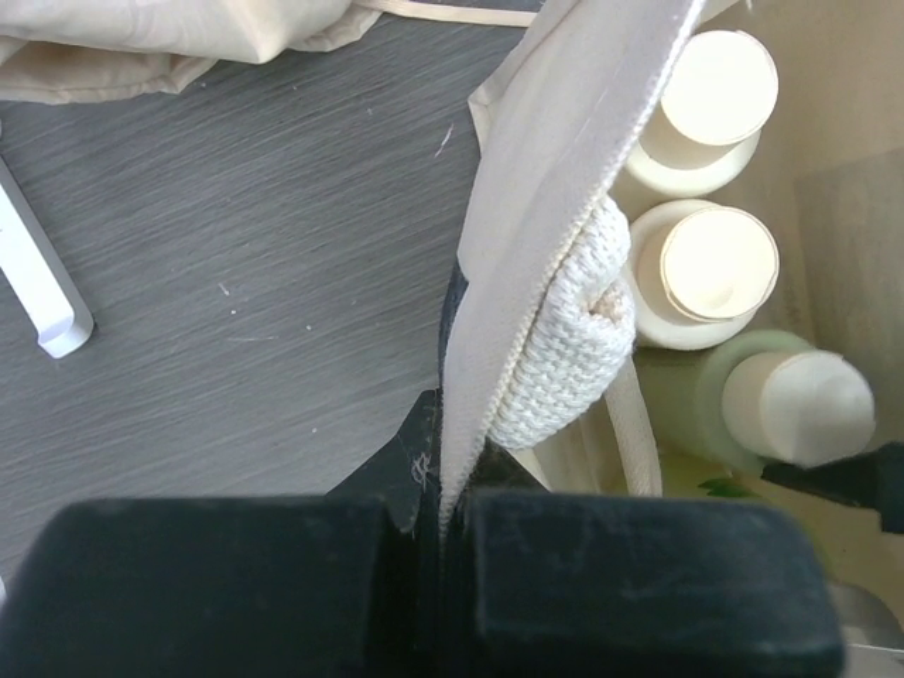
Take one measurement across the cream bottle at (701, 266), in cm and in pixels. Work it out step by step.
Real size ≈ 6.4 cm
Edge pixels: (690, 350), (711, 203)
Apparent size = sqrt((711 - 690)^2 + (350 - 203)^2) = 148 px
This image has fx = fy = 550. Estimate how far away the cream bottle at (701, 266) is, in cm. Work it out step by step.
Distance from the camera = focal length * real size / apparent size = 550 * 6.4 / 148 = 23.8 cm
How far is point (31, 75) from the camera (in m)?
0.207
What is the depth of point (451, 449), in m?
0.094
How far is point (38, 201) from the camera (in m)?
0.398
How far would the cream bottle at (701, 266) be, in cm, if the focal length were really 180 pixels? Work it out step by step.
Distance from the camera = focal length * real size / apparent size = 180 * 6.4 / 148 = 7.8 cm
